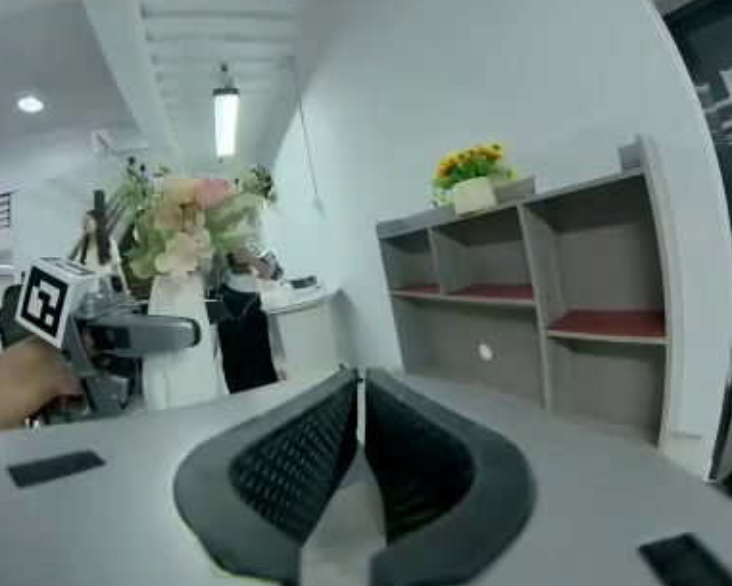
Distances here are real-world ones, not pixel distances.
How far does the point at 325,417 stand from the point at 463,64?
2.696ft

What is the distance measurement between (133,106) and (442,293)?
2.34 metres

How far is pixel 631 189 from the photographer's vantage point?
0.36m

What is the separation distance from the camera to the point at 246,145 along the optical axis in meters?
2.79

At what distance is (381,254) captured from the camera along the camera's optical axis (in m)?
0.97

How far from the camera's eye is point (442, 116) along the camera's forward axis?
0.70 meters

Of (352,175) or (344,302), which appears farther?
(344,302)

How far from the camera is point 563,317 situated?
1.654 feet

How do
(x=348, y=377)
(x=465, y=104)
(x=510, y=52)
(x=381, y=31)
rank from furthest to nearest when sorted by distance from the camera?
(x=381, y=31) > (x=465, y=104) > (x=510, y=52) > (x=348, y=377)

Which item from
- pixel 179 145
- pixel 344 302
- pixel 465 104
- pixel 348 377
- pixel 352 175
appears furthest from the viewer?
pixel 179 145

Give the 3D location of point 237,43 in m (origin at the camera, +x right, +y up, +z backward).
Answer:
(-0.862, 1.591, -1.355)

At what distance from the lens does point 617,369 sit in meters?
0.47

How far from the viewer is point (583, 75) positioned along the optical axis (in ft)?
1.18

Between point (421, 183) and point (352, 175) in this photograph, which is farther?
point (352, 175)

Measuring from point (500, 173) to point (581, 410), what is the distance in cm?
54.9

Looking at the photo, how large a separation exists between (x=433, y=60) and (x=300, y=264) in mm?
1892

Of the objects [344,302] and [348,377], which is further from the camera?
[344,302]

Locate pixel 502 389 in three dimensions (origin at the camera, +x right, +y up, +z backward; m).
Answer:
(0.375, -0.277, -0.772)

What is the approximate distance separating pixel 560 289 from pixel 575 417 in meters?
0.30

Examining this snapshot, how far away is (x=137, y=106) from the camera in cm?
145.2

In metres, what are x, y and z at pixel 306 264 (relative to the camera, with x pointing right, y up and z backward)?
(-0.458, 0.214, -2.194)

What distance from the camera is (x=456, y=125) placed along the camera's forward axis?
0.67 m

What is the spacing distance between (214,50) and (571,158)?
7.035 ft
